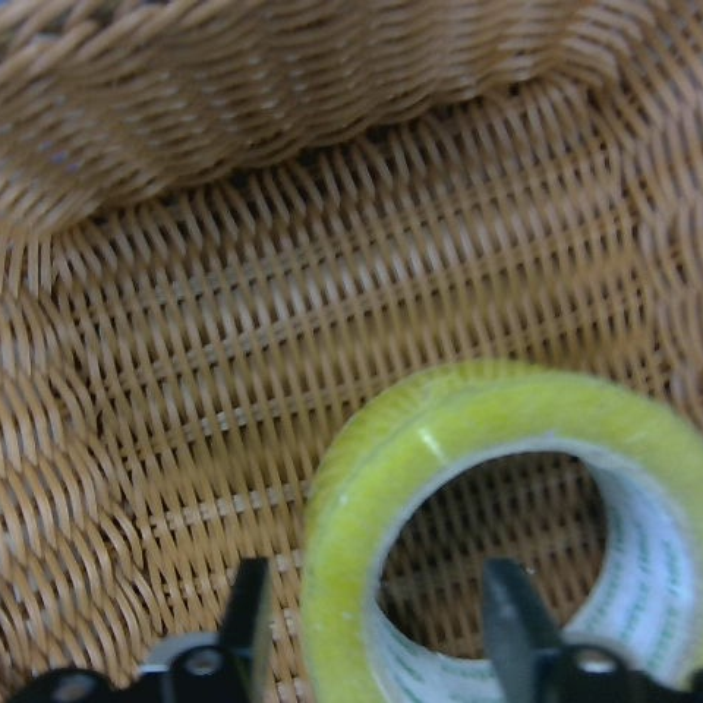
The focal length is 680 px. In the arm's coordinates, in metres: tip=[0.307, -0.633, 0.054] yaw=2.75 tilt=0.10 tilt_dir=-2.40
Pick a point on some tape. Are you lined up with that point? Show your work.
Tape: at (525, 402)
Spot straight below the gripper: (373, 591)
Gap right in the image ≈ 0.036 m
Gap up in the image ≈ 0.045 m
Image right, in the arm's axes = (cos(yaw), sin(yaw)) = (cos(2.75), sin(2.75)) = (-0.924, 0.382)
Image up, in the arm's axes = (-sin(yaw), cos(yaw)) = (-0.382, -0.924)
Move = gap right * image right + gap up * image up = 0.036 * (-0.924, 0.382) + 0.045 * (-0.382, -0.924) = (-0.050, -0.028) m
Target = tip + move = (0.307, -0.633) + (-0.050, -0.028) = (0.257, -0.661) m
Distance to move = sqrt((-0.050)^2 + (-0.028)^2) = 0.057 m
Lined up (within 0.02 m)? 0.057 >= 0.02, so no
